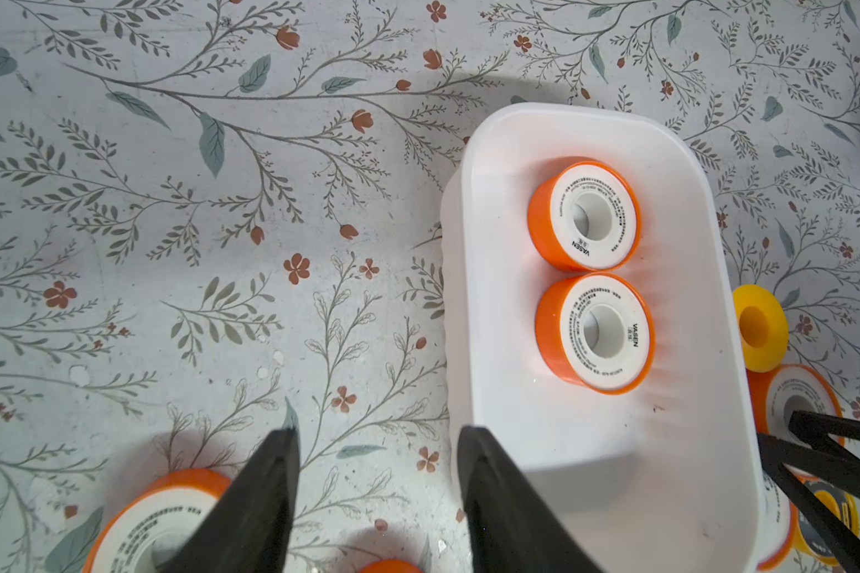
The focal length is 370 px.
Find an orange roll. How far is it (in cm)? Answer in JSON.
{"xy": [581, 207], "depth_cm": 25.6}
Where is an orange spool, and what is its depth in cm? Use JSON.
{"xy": [183, 495], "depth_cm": 17.9}
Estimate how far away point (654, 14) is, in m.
0.327
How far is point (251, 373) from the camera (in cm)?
21.5
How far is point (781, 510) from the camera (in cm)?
24.3
